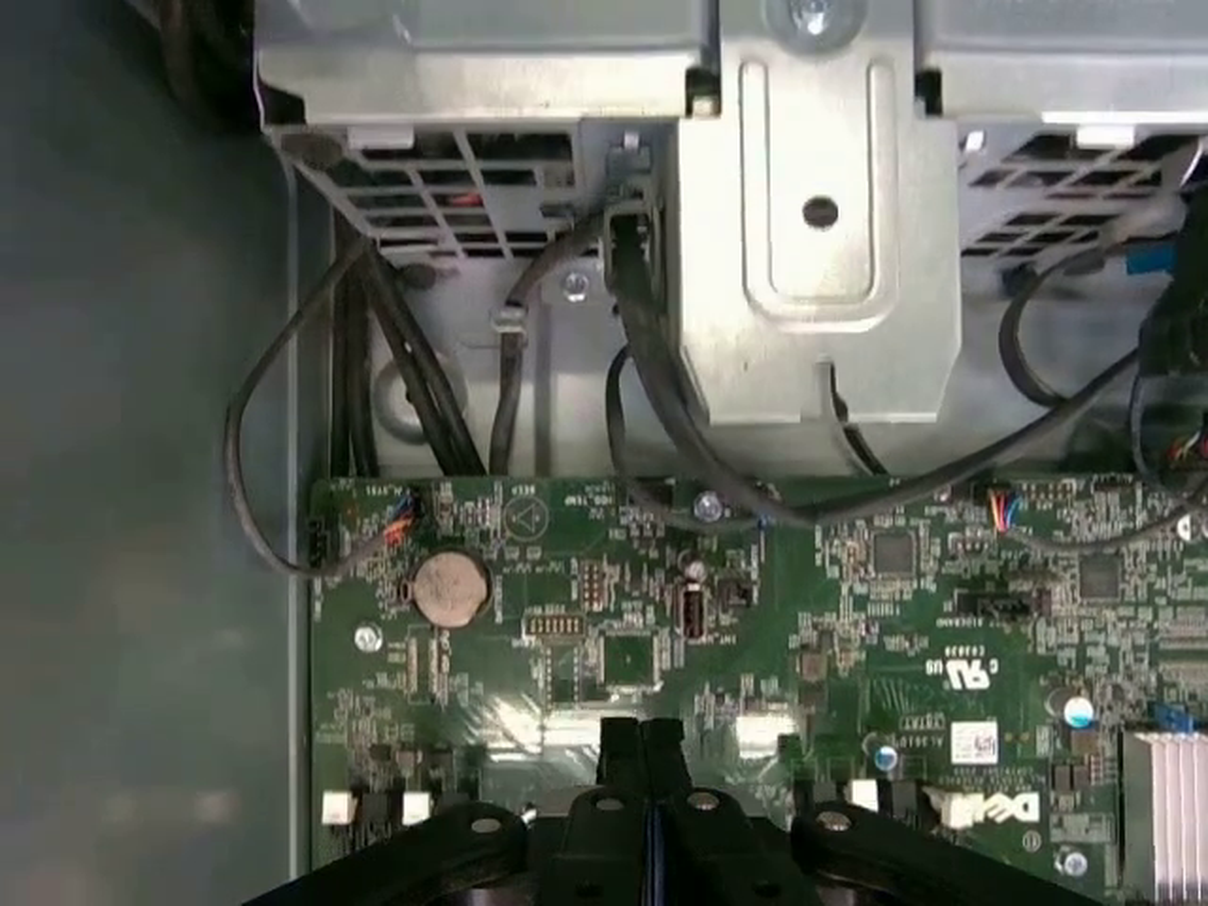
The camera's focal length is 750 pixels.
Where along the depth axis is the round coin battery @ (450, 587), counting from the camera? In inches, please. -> Its depth is about 7.9 in.
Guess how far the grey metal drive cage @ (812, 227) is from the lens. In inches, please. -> Approximately 5.0 in.
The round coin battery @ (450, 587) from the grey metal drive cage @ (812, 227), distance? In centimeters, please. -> Roughly 12.9 cm in a straight line.
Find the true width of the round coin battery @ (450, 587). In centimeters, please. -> I'd say 2.0 cm.
